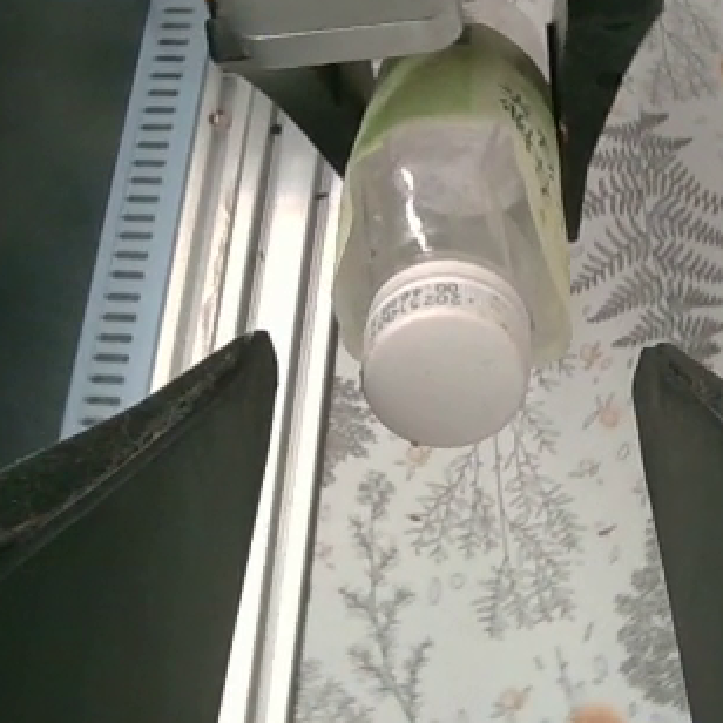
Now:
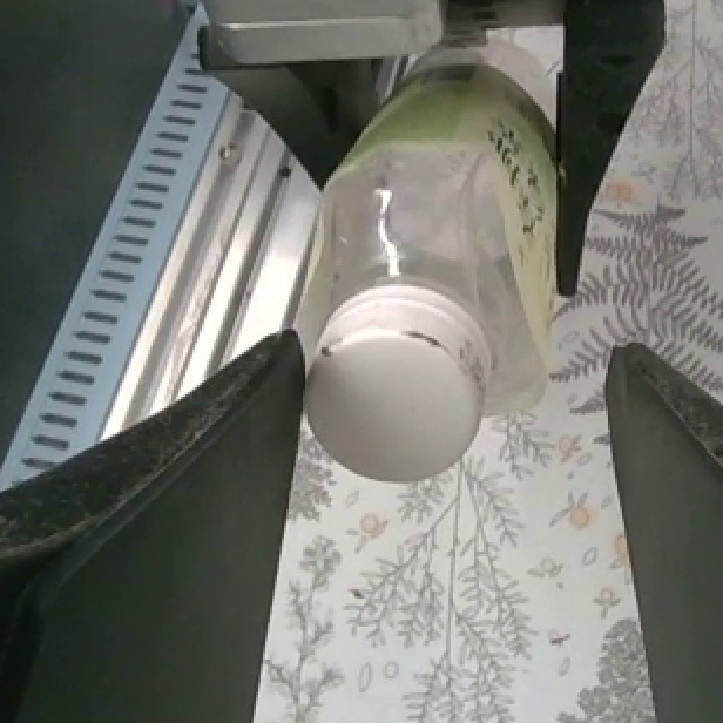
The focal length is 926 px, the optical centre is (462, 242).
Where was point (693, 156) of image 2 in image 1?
[668, 59]
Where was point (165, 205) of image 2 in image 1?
[165, 179]
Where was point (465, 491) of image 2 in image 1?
hidden
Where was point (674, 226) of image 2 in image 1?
[659, 131]
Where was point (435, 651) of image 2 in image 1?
[495, 558]
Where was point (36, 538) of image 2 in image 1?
on the gripper
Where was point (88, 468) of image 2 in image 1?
on the gripper
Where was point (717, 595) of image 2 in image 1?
on the gripper
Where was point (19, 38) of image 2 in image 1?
out of view
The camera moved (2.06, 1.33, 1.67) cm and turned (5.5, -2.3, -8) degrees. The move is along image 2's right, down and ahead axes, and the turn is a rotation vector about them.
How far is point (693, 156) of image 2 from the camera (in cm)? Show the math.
Same point in image 1: (668, 59)
Lens distortion: small
With the camera's turn undone = (668, 59) rotated by (-5.5, 2.3, 8) degrees = (722, 181)
Shift in x = 722 - 693 = 29 px
Pixels from centre = 722 - 462 = 260 px
Depth = (focal length * move right - pixels from centre * move ahead) / shift = (926 * 2.06 - 260 * 1.67) / 29 = (1907.56 - 434.2) / 29 = 1473.36 / 29 = 50.8 cm
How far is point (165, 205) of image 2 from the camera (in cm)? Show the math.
Same point in image 1: (165, 179)
Lens distortion: small
With the camera's turn undone = (165, 179) rotated by (-5.5, 2.3, 8) degrees = (212, 230)
Shift in x = 212 - 165 = 47 px
Pixels from centre = 212 - 462 = -250 px
Depth = (focal length * move right - pixels from centre * move ahead) / shift = (926 * 2.06 - (-250) * 1.67) / 47 = (1907.56 - (-417.5)) / 47 = 2325.06 / 47 = 49.5 cm
